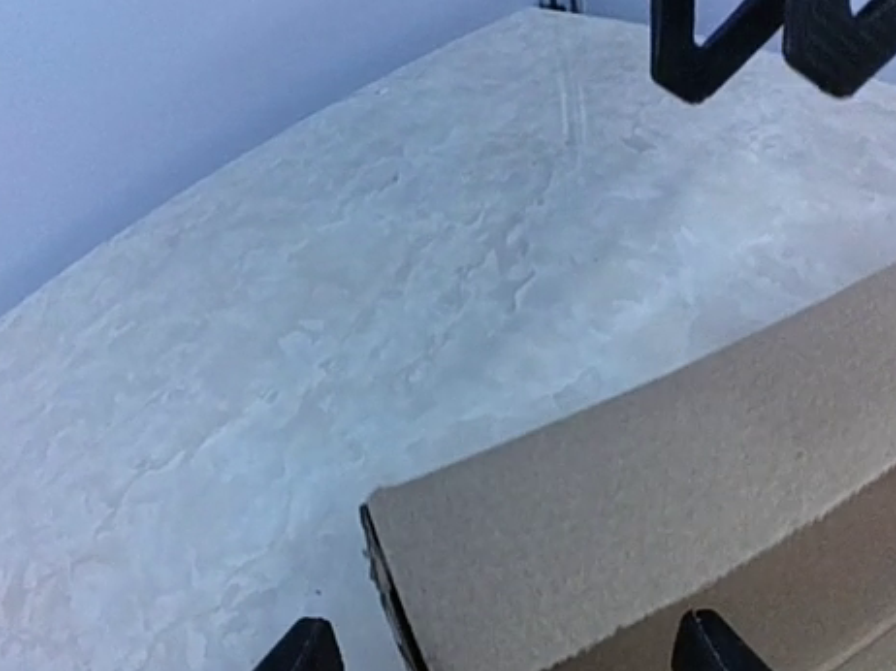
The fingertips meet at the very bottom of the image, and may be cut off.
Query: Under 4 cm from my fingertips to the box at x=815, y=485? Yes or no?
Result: No
